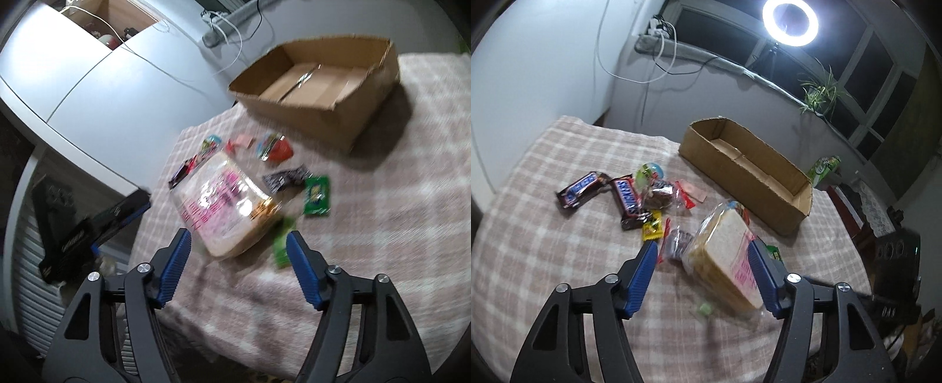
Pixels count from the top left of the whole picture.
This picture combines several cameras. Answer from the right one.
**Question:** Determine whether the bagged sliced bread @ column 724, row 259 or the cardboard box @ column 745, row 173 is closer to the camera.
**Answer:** the bagged sliced bread

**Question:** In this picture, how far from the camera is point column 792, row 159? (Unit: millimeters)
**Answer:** 897 millimeters

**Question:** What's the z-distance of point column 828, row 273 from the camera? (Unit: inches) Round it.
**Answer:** 11 inches

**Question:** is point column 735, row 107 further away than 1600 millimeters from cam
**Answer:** nope

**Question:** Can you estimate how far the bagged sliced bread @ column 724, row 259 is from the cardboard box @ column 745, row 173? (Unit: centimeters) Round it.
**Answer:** 15 centimeters

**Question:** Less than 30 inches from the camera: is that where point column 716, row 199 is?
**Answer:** yep

